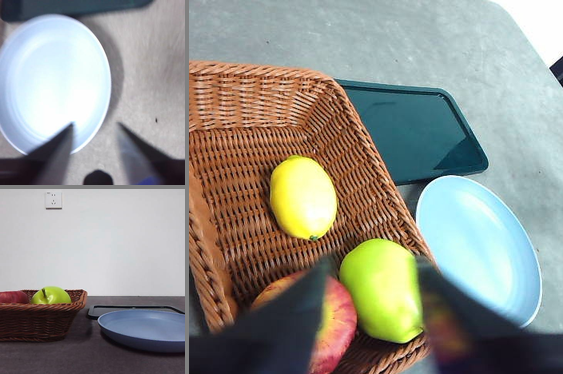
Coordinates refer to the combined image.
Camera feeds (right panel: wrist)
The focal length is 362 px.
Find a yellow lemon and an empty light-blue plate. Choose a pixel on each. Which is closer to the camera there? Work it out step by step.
Yellow lemon: pixel (302, 197), depth ≈ 29.9 cm
Empty light-blue plate: pixel (479, 247), depth ≈ 47.6 cm
Compare the depths: 29.9 < 47.6
Closer to the camera: yellow lemon
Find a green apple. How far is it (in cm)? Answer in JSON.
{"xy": [383, 290], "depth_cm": 27.5}
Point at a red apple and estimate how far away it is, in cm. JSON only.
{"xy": [335, 319], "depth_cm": 24.4}
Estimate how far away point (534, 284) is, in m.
0.466
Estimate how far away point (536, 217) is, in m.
0.583
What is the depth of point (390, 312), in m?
0.270
